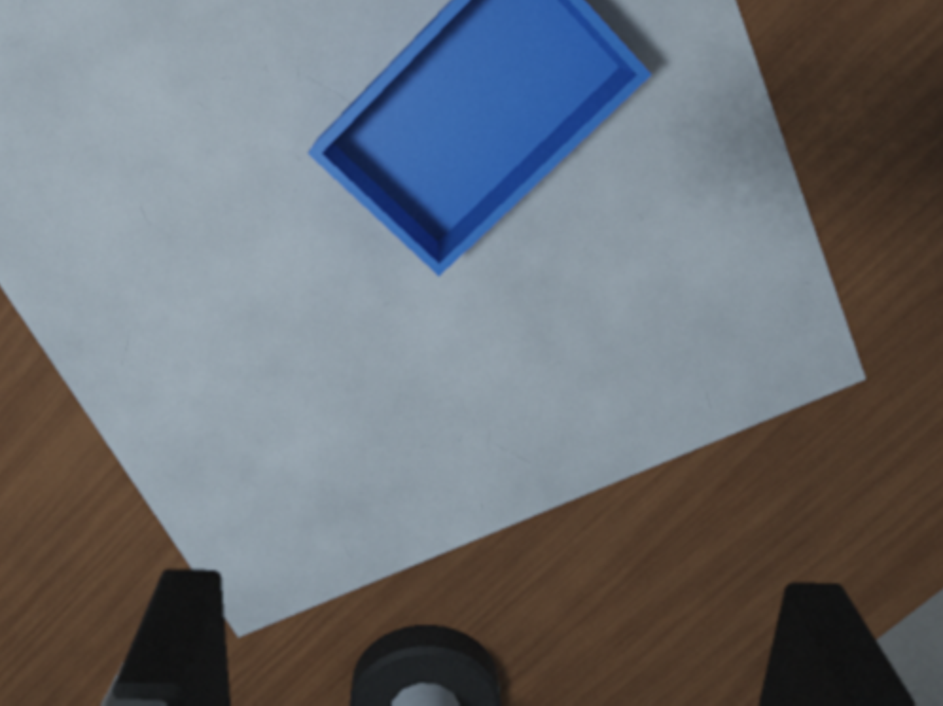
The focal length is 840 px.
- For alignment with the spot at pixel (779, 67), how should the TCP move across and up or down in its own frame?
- right: 16.0 centimetres, up: 1.7 centimetres
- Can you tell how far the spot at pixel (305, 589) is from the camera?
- around 49.2 centimetres
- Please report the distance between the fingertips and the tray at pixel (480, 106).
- around 33.0 centimetres
